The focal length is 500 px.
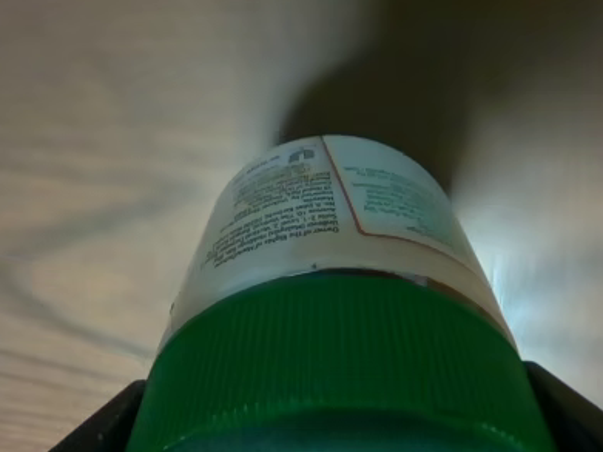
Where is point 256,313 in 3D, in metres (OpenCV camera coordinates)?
(-0.006, 0.012, 0.066)

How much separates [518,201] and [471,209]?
0.014m

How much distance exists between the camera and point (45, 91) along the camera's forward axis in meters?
0.171

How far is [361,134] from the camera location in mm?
148

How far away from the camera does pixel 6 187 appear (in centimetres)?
19.0

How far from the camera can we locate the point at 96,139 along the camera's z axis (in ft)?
0.567

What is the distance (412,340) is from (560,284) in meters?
0.111

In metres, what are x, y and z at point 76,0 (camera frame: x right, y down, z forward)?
(-0.069, -0.069, 0.156)

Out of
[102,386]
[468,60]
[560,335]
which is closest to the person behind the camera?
[468,60]

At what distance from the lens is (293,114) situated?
152mm

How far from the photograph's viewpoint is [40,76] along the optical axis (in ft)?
0.556

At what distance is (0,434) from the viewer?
0.814 feet

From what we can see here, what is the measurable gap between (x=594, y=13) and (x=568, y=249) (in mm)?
65

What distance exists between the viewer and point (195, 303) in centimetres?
7.7

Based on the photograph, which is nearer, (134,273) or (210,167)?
(210,167)

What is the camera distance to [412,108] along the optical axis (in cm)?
14.2

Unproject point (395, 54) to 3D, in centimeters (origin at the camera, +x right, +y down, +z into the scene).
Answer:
(2.6, -4.7, 13.8)

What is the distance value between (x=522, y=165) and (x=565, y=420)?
86 mm

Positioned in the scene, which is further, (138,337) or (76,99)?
(138,337)

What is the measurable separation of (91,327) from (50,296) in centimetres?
2.1

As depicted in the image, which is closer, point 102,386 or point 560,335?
point 560,335

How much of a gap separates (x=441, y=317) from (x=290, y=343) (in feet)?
0.067

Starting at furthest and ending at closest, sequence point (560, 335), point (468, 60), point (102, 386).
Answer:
point (102, 386), point (560, 335), point (468, 60)
